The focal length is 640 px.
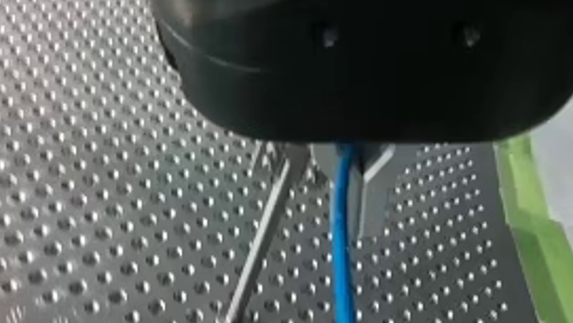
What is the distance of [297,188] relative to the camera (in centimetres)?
44.3

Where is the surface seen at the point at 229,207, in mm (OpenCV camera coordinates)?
(-36, 29, 406)

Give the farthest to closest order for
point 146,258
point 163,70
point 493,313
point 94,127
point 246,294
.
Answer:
point 163,70
point 94,127
point 493,313
point 146,258
point 246,294

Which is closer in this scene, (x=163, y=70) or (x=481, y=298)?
(x=481, y=298)

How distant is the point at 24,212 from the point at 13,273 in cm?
4.5

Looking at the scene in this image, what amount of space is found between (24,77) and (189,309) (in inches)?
8.63

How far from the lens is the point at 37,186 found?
1.226 ft

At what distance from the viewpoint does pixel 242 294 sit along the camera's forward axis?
317 millimetres

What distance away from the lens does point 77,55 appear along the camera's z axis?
0.49m

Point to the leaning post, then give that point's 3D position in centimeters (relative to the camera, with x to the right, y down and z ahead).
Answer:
(263, 235), at (-1.1, 3.4, 29.2)

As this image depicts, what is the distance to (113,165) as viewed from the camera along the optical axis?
406mm

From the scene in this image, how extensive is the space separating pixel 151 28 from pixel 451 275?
0.32 m

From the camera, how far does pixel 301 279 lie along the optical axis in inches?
14.79

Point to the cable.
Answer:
[343, 275]

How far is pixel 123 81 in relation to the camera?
482mm

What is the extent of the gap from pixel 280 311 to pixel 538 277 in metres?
0.20

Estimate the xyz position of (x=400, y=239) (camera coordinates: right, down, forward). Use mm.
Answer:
(77, 53, 430)

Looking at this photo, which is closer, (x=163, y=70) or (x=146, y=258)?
(x=146, y=258)

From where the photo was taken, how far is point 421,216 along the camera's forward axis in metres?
0.46
